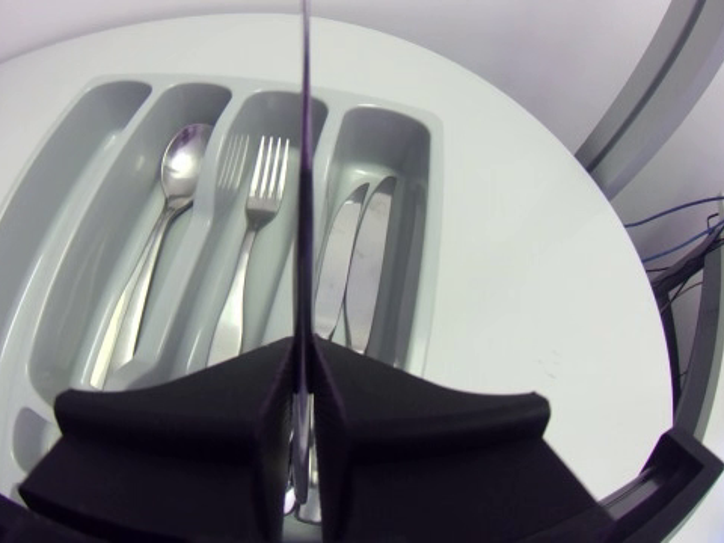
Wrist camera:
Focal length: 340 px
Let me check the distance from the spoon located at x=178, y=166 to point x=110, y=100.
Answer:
10.4 cm
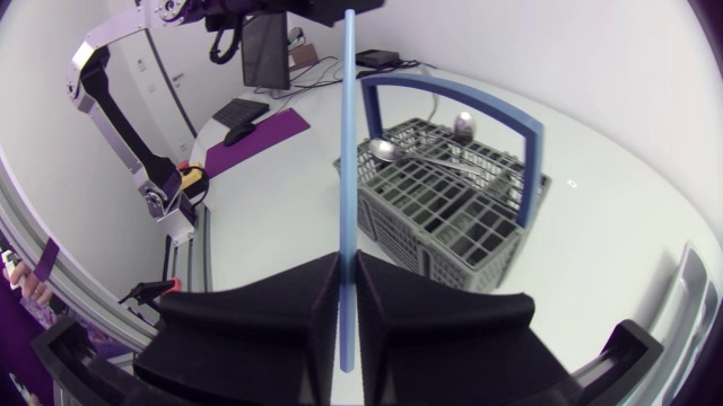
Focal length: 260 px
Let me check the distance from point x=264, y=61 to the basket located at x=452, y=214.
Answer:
107.8 cm
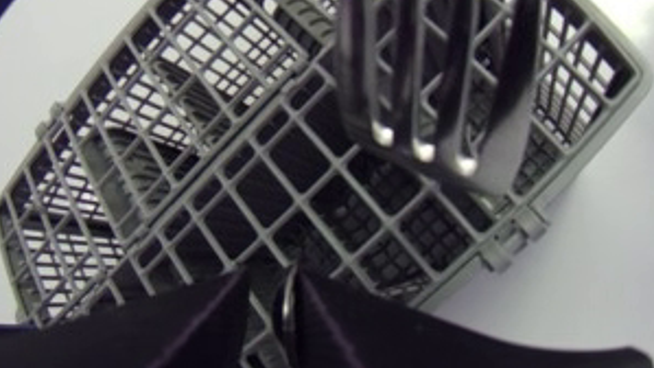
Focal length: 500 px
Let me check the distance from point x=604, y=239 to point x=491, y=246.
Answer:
13.2 cm
